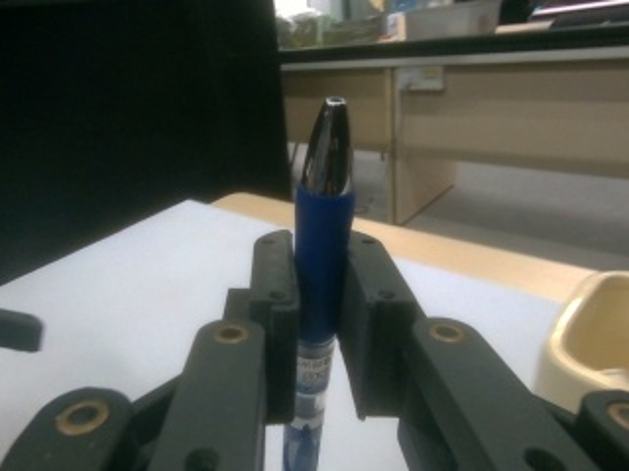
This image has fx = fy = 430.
From the viewpoint of this photo, pixel (366, 385) is 7.9 centimetres away.
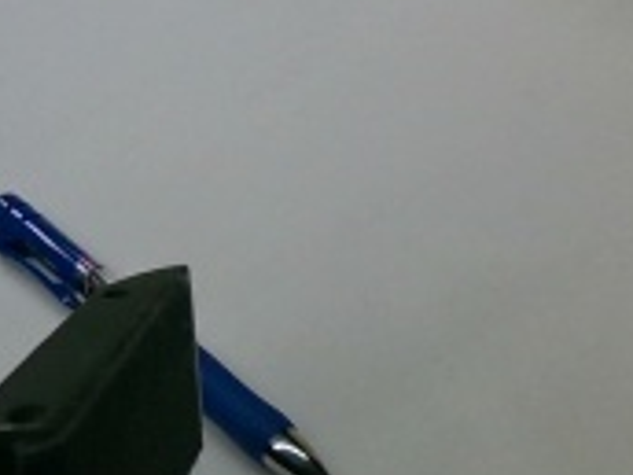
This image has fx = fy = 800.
From the viewpoint of this photo, the blue pen at (259, 425) is 17.9 centimetres away.
